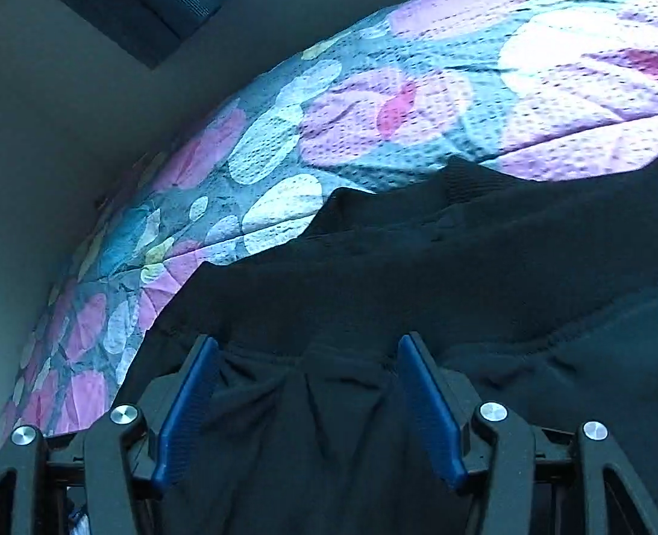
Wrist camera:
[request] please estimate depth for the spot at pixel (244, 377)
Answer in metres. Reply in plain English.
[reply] The estimated depth of the spot at pixel (244, 377) from the camera is 0.217 m.
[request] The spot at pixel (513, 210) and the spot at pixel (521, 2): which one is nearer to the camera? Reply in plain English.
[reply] Between the spot at pixel (521, 2) and the spot at pixel (513, 210), the nearer to the camera turns out to be the spot at pixel (513, 210).
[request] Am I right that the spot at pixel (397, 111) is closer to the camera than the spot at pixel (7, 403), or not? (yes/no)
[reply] Yes.
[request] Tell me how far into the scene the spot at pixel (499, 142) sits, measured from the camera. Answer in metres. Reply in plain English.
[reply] The photo places the spot at pixel (499, 142) at a depth of 0.209 m.
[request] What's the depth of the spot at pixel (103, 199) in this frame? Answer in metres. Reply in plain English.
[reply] In this image, the depth of the spot at pixel (103, 199) is roughly 0.966 m.
